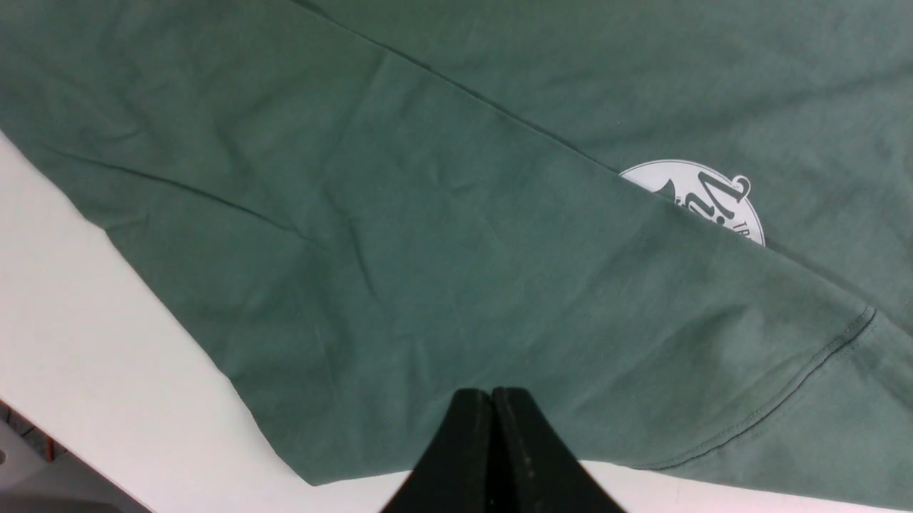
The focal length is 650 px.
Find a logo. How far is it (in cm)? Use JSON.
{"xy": [682, 180], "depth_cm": 30.1}
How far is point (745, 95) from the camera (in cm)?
30.1
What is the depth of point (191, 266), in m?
0.336
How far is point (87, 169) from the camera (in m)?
0.350
